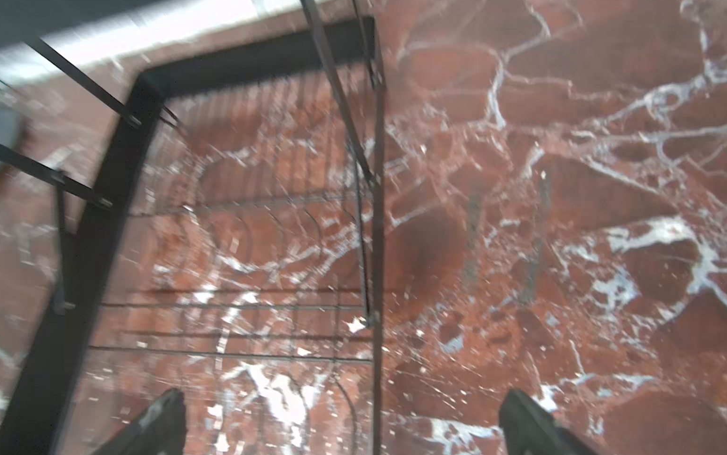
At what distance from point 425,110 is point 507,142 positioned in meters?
0.084

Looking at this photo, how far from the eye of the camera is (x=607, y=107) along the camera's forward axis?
28.8cm

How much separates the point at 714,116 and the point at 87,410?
597 millimetres

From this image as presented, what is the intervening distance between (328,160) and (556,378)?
25.6 centimetres

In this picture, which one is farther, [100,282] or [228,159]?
[228,159]

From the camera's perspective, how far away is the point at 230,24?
1.506 feet

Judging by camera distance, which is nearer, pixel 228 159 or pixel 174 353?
pixel 174 353

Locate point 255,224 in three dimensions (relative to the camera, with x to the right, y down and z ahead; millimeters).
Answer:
(-114, -3, 323)

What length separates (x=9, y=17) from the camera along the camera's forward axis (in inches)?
2.80

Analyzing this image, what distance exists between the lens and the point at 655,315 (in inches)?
9.11

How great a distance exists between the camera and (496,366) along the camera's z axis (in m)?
0.239

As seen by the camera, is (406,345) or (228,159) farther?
(228,159)

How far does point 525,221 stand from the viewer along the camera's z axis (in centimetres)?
26.9

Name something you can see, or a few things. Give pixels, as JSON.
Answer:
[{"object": "thin rack wire", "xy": [363, 258]}]

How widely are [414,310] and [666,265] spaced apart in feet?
0.580

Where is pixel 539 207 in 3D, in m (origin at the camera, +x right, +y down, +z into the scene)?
(0.142, -0.015, 0.271)

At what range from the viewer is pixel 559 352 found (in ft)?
0.769

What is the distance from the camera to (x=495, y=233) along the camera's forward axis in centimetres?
27.1
